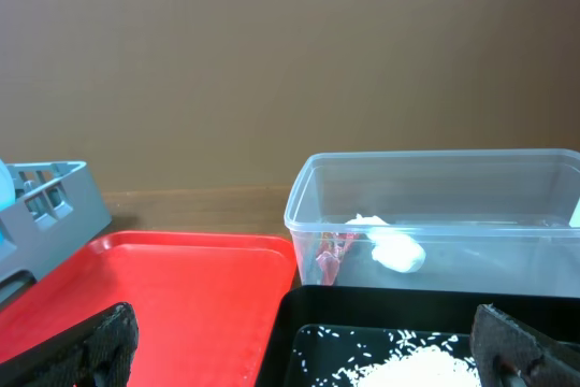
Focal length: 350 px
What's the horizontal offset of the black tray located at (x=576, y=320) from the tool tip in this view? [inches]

Right: 8.7 in

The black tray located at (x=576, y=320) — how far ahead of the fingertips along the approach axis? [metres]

0.142 m

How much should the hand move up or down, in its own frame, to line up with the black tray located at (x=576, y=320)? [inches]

Down: 5.5 in

